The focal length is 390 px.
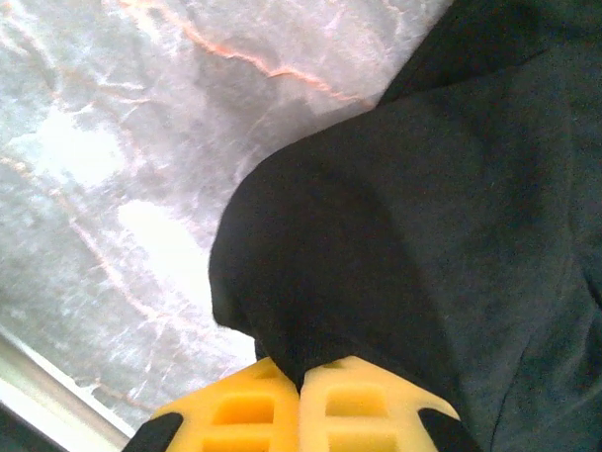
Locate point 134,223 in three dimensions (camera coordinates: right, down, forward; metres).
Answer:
(-0.064, -0.001, 0.149)

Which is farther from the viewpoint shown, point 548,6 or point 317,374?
point 548,6

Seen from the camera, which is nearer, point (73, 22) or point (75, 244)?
point (73, 22)

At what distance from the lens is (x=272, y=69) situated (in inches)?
5.38

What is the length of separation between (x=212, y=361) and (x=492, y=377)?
13.3 cm

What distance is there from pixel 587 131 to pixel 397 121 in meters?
0.082

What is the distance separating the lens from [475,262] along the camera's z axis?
17.1cm

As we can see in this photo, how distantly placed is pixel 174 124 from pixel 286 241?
0.059 metres

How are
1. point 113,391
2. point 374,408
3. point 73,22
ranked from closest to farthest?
point 374,408 → point 73,22 → point 113,391

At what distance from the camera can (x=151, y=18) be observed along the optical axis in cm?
12.6

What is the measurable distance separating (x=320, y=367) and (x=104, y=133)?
111mm

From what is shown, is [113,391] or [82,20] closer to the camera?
[82,20]

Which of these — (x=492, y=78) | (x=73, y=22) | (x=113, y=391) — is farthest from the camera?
(x=113, y=391)

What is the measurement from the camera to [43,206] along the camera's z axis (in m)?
0.142

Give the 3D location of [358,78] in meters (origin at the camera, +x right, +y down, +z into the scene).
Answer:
(0.021, -0.054, 0.142)

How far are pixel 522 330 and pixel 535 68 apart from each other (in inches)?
4.55

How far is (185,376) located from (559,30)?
0.208 metres

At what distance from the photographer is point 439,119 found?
0.150m

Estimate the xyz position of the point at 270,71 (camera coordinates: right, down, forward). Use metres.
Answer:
(-0.011, -0.055, 0.137)

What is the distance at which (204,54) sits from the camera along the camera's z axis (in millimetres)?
132

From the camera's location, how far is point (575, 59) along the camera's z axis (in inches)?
5.82

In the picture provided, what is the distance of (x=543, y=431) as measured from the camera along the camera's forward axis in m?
0.212

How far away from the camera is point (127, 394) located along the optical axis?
0.581 ft
